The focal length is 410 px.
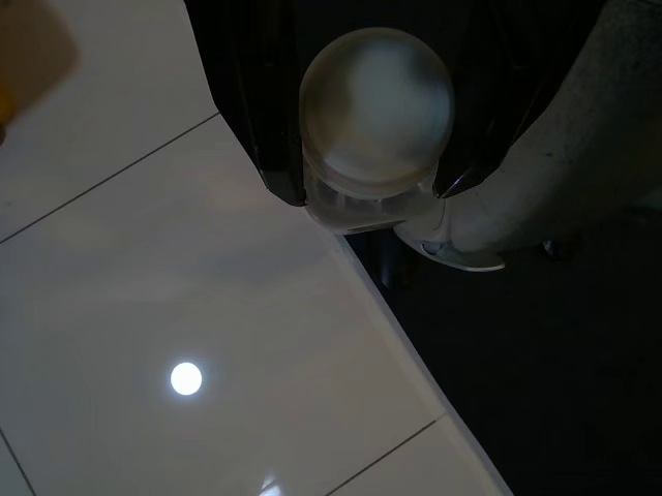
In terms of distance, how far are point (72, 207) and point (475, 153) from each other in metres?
0.675

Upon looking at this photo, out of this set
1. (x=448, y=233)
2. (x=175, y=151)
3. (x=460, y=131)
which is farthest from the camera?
(x=175, y=151)

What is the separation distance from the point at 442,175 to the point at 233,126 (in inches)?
2.07

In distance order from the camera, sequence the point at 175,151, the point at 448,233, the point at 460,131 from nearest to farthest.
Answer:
1. the point at 460,131
2. the point at 448,233
3. the point at 175,151

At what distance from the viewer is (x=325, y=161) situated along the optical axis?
9.7cm

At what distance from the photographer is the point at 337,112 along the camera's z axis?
0.305 feet

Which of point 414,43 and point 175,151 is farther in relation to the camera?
point 175,151

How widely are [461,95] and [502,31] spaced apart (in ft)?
0.064

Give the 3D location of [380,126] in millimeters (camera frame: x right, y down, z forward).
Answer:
(11, -29, 93)

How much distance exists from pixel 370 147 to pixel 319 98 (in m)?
0.016

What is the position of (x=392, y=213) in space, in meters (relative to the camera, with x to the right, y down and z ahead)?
(0.018, -0.013, 0.124)

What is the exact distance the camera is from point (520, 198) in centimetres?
15.1

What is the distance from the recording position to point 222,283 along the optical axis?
23.23 inches

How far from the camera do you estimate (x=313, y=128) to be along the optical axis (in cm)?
9.5

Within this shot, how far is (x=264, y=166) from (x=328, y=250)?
1.640 feet

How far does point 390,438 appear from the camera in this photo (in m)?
0.573

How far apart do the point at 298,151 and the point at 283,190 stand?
13mm

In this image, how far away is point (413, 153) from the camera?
0.096 m

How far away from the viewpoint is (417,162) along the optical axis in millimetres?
98

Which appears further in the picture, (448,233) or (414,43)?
(448,233)

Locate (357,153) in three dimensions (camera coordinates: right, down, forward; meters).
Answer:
(0.006, -0.024, 0.096)

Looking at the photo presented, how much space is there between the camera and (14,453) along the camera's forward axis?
22.80 inches
